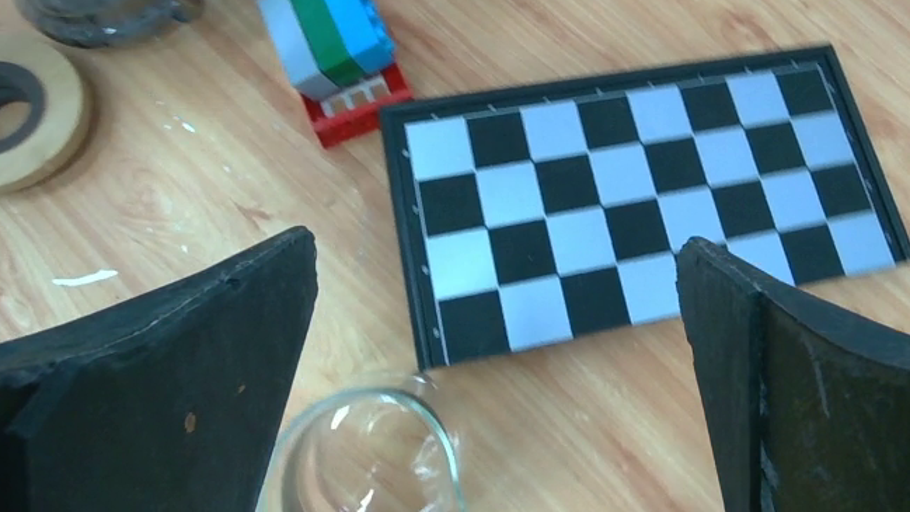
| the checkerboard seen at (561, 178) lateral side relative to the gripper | right |
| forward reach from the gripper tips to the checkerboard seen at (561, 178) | 15.0 cm |
